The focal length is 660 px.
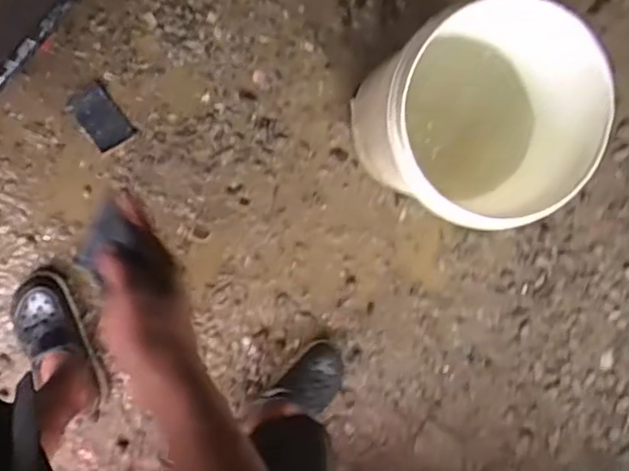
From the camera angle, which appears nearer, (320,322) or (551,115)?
(551,115)

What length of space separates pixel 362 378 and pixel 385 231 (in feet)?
0.915

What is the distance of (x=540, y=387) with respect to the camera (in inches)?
51.12

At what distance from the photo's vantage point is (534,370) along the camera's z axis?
1.292 metres

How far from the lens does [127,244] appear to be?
18.98 inches

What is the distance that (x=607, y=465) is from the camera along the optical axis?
1318 millimetres

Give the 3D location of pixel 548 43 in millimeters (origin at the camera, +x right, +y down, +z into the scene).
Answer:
(338, -278, 966)

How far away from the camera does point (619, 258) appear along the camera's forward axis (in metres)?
1.283

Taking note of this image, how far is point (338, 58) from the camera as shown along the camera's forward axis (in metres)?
1.173

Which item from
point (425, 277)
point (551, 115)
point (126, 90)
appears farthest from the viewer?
point (425, 277)

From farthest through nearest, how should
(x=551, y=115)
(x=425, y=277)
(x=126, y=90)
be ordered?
(x=425, y=277) > (x=126, y=90) > (x=551, y=115)

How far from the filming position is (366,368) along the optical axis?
124.2cm

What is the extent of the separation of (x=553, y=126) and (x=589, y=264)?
0.425 m

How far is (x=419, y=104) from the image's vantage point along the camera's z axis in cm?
107.4

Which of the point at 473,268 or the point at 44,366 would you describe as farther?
the point at 473,268

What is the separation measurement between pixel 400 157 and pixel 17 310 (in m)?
0.675

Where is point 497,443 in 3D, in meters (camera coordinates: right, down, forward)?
(0.353, 0.401, 1.290)

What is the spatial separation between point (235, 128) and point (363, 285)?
0.367 m

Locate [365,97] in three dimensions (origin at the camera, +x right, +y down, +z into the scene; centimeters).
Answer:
(8.9, -24.1, 115.9)

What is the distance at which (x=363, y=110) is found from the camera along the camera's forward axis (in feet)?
3.804

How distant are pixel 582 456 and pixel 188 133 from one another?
0.976 metres

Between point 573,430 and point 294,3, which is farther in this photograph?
point 573,430

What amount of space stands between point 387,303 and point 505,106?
1.376 ft
